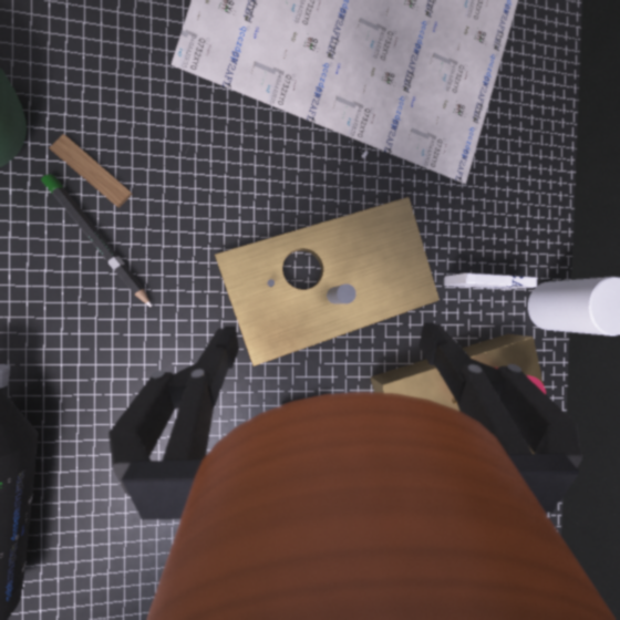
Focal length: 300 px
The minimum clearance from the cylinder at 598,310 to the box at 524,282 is 2.8 centimetres.
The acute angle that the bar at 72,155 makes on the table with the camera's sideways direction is 42 deg.
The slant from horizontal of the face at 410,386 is 0 deg.
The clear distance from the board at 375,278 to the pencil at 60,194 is 6.5 centimetres.
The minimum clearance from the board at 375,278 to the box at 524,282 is 1.7 centimetres.
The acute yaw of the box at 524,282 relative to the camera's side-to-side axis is 2 deg.
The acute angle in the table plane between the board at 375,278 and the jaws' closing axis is 17 deg.
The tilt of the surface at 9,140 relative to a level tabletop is 73 deg.
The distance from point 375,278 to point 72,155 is 27.8 centimetres.
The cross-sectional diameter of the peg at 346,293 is 1.6 centimetres.
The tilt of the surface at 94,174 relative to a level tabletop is 0 deg.
